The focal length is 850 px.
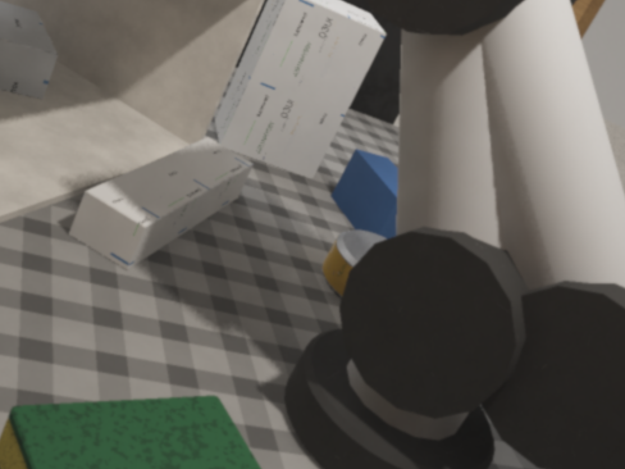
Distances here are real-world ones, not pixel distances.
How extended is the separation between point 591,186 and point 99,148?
412 mm

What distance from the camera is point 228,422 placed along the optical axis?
0.440m

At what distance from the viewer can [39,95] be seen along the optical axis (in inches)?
28.41

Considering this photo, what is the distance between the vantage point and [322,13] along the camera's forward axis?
777mm

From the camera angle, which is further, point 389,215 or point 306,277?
point 389,215

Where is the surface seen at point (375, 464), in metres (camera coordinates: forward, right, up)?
(0.469, 0.035, -0.127)

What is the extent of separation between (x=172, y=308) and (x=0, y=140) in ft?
0.644

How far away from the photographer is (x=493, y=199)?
44.9cm

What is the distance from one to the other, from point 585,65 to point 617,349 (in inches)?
5.90

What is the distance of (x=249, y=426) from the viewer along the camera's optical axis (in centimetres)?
49.1

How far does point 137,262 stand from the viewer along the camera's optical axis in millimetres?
584

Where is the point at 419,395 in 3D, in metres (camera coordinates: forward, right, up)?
(0.458, 0.058, -0.087)

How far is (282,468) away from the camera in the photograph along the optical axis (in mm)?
473

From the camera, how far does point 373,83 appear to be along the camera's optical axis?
121.1cm

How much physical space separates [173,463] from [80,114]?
0.417 m

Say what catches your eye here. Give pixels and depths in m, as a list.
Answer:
- box (159, 201): 0.596 m
- block (369, 194): 0.795 m
